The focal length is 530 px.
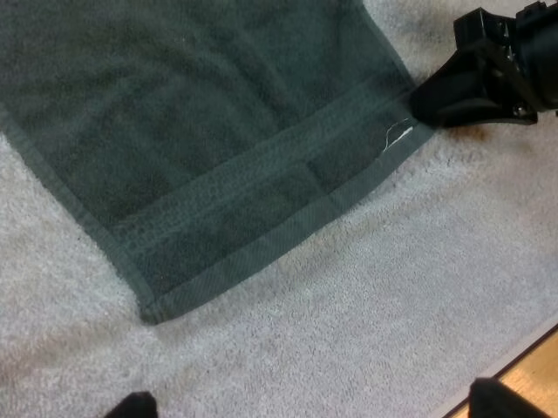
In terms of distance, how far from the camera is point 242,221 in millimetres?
316

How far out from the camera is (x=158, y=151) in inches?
12.01

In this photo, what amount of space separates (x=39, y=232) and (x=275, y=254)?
129 mm

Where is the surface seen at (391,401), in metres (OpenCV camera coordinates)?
(0.062, 0.114, 0.332)

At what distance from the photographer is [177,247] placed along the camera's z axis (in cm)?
29.4

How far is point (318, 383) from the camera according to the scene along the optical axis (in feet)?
1.034

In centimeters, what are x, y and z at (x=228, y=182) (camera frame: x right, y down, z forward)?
(-3.7, -2.2, 31.9)

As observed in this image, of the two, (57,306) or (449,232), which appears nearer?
(57,306)

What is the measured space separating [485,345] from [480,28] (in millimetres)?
213

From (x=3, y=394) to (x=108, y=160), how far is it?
0.412 ft

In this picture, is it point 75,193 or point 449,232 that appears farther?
point 449,232

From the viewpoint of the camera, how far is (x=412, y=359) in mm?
349

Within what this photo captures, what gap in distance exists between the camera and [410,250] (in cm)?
37.8

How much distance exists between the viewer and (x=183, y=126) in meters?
0.315

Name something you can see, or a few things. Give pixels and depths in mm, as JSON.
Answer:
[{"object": "bench", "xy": [532, 366], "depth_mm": 391}]

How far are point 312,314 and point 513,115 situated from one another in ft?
0.632

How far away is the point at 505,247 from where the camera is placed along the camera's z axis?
16.59 inches
